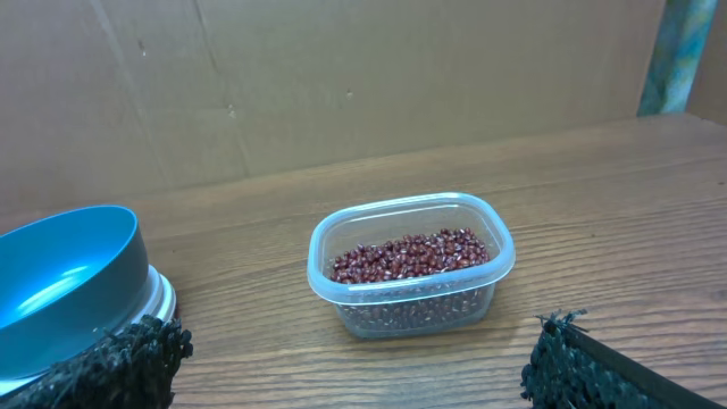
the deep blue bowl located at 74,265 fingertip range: 403 millimeters
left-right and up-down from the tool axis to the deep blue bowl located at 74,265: left: 293 millimeters, then down: 141 millimeters
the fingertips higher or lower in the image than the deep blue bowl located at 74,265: lower
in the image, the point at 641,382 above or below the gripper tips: below
